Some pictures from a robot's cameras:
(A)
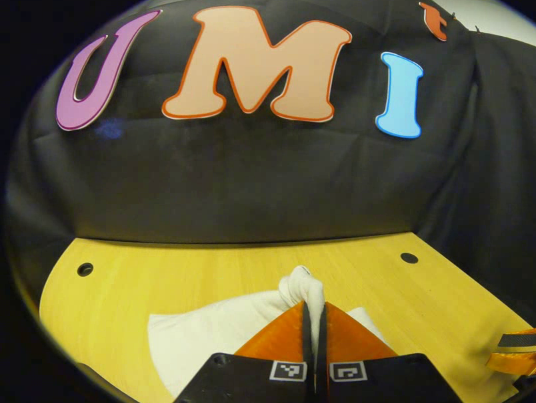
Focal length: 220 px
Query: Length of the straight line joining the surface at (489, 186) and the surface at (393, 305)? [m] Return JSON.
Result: {"estimate_m": 0.618}
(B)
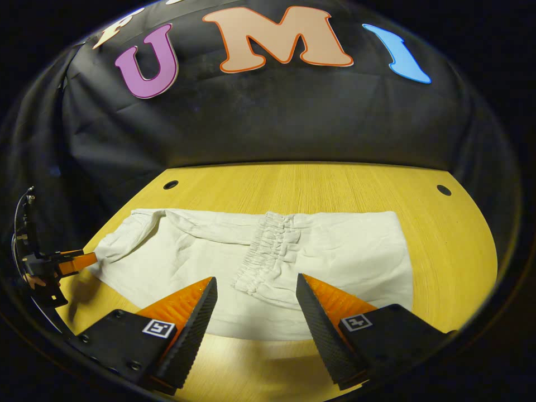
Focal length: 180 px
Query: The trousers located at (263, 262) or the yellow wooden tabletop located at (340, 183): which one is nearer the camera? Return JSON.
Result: {"estimate": "trousers"}
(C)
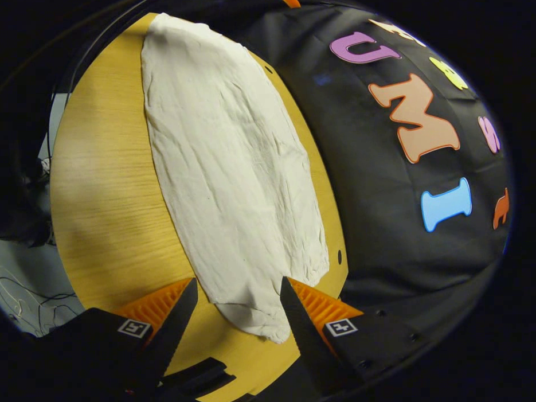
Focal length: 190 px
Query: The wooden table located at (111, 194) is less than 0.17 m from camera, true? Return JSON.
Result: {"estimate": true}
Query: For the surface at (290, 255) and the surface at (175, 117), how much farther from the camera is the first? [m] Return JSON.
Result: {"estimate_m": 0.114}
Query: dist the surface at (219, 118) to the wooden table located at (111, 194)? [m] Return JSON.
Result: {"estimate_m": 0.182}
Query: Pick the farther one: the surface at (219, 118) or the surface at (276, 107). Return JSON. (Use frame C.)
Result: {"estimate": "surface at (276, 107)"}
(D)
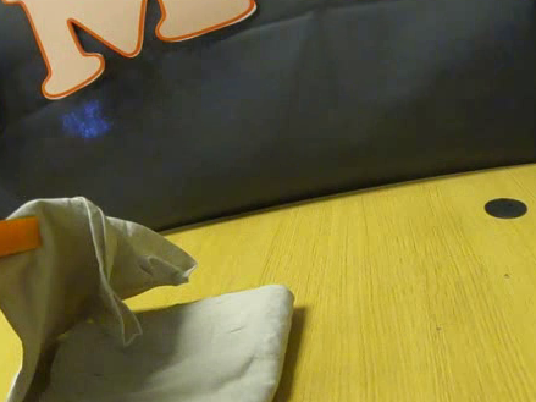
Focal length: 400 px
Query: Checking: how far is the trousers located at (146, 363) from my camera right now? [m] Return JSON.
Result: {"estimate_m": 0.329}
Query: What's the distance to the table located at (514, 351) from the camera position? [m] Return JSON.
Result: {"estimate_m": 0.240}
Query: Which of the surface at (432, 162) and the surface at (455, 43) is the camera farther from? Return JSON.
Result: {"estimate": "surface at (432, 162)"}
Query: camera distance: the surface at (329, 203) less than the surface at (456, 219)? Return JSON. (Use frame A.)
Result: {"estimate": true}
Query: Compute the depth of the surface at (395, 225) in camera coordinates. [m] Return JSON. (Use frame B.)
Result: {"estimate_m": 0.253}
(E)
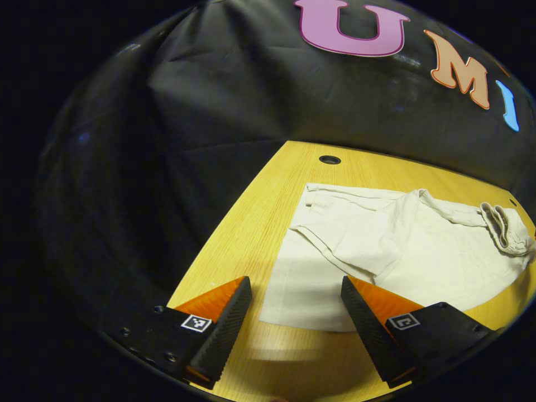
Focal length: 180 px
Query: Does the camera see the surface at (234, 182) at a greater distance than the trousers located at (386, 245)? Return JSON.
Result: {"estimate": true}
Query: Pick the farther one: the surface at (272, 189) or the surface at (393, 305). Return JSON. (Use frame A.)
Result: {"estimate": "surface at (272, 189)"}
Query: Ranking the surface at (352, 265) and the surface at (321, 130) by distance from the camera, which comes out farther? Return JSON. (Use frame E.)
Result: {"estimate": "surface at (321, 130)"}
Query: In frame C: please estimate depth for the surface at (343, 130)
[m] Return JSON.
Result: {"estimate_m": 0.665}
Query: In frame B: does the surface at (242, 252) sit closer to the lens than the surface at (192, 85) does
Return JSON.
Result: {"estimate": true}
